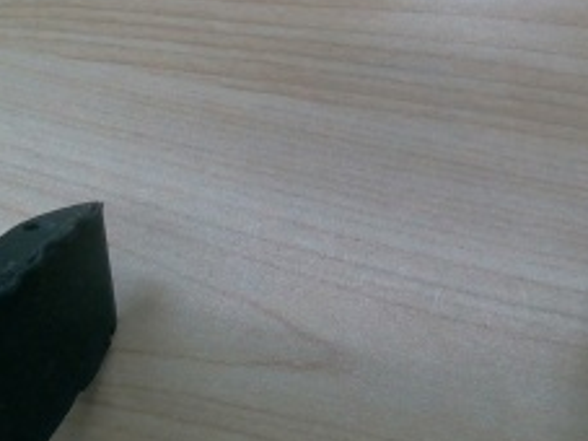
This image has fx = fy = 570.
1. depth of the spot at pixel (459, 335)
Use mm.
96 mm
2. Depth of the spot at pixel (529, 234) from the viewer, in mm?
102 mm
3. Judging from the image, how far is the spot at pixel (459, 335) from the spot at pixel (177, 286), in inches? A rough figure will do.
2 in
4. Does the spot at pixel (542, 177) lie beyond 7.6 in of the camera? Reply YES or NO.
NO
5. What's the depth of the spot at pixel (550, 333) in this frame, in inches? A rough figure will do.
4 in
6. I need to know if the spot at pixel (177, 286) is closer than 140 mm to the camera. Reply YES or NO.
YES
